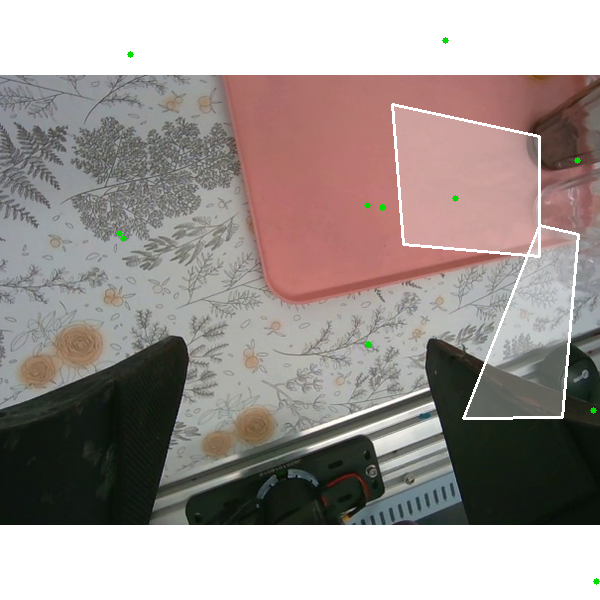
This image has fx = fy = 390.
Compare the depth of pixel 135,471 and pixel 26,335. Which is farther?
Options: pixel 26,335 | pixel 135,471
pixel 26,335
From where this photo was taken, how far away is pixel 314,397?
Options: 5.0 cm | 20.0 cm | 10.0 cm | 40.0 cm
40.0 cm
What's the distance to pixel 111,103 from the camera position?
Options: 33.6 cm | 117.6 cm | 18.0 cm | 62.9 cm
33.6 cm
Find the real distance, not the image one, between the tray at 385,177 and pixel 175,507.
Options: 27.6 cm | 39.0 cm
39.0 cm
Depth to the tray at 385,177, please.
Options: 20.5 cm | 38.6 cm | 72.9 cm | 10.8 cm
38.6 cm
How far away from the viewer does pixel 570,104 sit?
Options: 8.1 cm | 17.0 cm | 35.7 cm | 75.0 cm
35.7 cm
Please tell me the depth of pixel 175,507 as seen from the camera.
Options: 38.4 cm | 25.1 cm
38.4 cm
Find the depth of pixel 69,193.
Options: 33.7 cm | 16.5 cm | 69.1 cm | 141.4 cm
33.7 cm
